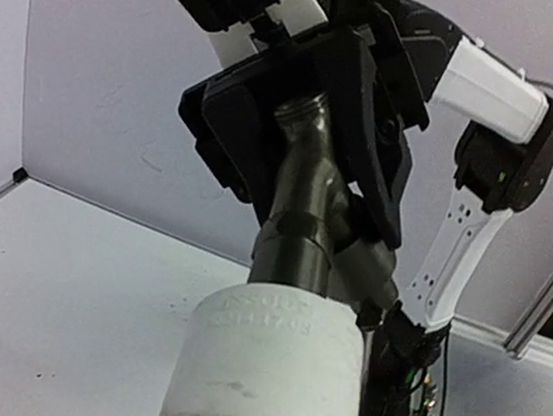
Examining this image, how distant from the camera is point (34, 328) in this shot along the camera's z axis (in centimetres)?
59.9

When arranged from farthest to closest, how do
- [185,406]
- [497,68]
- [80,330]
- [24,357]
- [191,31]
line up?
[191,31], [80,330], [24,357], [497,68], [185,406]

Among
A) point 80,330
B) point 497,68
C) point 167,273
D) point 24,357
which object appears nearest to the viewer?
point 497,68

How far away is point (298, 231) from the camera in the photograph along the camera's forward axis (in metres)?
0.112

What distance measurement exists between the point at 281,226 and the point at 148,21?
0.703 m

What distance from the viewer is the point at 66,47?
0.766 metres

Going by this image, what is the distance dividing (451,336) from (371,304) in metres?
0.735

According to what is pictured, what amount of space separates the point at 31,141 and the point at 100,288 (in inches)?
15.31

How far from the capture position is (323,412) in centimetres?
7.1

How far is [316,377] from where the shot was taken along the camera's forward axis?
0.245ft

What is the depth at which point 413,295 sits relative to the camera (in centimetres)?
60.5

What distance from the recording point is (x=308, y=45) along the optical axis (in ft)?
0.587

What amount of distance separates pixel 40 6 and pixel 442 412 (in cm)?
96.2

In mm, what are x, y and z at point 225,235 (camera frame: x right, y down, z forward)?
(-93, 50, 862)

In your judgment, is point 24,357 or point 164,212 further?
point 164,212

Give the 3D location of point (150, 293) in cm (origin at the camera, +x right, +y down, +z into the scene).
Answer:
(-19.7, 13.3, 72.5)

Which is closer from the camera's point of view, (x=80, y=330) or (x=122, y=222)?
(x=80, y=330)

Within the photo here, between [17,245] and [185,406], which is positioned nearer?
[185,406]

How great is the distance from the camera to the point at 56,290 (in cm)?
67.0

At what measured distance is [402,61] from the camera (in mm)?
199

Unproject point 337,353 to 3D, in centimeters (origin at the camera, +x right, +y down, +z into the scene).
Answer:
(1.1, 2.5, 8.0)

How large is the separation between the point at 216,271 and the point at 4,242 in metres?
0.372

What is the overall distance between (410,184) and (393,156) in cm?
57.3
